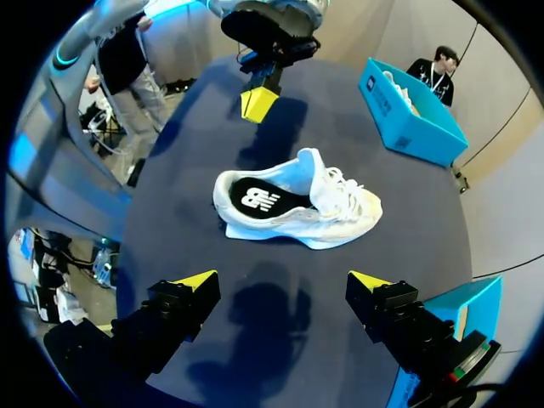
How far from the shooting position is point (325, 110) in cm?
45.7

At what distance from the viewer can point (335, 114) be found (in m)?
0.45

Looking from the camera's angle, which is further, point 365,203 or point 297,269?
point 297,269

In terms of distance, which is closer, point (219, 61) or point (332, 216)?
point (332, 216)

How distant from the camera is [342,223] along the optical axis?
0.876 feet

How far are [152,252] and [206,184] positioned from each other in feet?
0.60

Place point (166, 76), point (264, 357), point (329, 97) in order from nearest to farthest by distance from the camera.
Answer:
point (264, 357)
point (329, 97)
point (166, 76)

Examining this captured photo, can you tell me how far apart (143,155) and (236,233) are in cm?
170.2

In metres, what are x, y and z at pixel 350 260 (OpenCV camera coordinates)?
(0.124, 0.095, 0.306)

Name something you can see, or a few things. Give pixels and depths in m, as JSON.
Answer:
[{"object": "insole", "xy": [256, 197], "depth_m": 0.266}, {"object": "shoe", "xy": [292, 201], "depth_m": 0.296}]

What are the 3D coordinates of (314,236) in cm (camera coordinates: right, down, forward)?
(4.9, 4.3, 27.3)

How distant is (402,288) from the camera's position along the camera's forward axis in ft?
0.21

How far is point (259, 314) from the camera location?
0.862 feet

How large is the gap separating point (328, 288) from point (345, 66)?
93.1 cm

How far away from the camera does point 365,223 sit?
27.6 cm

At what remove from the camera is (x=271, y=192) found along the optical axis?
0.916 feet

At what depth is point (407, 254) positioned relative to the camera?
314 mm

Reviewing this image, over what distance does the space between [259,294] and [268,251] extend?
0.255 feet
